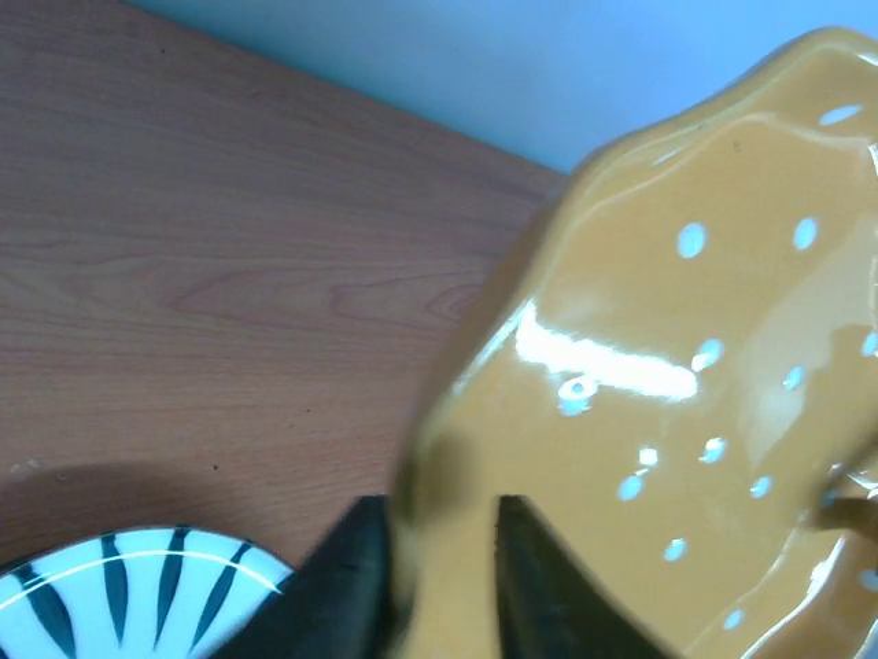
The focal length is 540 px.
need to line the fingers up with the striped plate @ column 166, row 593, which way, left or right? left
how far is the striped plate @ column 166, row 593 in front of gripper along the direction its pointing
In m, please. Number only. 0.094
